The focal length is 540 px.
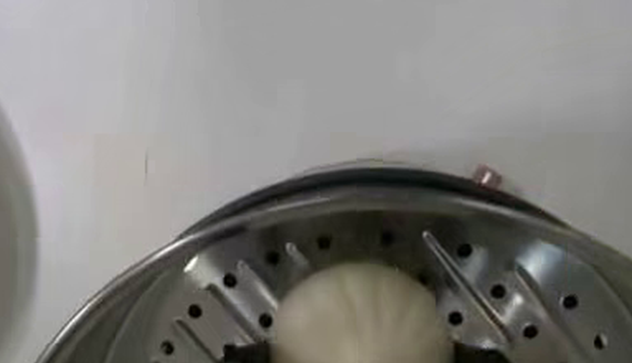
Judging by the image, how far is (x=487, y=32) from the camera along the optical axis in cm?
36.8

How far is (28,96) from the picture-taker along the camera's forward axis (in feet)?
1.287

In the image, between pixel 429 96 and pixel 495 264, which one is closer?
pixel 495 264

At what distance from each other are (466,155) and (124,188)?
244 mm

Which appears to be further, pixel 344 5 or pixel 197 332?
pixel 344 5

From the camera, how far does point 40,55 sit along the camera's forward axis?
1.275 feet

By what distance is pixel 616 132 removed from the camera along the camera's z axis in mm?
366

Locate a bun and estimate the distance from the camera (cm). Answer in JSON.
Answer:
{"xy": [360, 332], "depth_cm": 21.2}

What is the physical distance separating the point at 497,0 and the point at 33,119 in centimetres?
33.1

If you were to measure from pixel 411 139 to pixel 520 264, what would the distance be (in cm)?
15.8

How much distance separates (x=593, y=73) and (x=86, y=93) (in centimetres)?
34.9

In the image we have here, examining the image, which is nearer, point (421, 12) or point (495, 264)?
point (495, 264)

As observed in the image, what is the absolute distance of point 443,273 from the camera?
0.790ft

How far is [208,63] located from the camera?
1.252ft

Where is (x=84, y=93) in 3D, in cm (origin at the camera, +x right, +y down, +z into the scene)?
(-16.1, -6.1, 38.9)

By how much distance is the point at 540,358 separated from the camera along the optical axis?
0.241m

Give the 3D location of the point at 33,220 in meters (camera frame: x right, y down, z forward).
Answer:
(-0.206, 0.029, 0.401)

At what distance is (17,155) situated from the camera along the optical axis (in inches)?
15.64
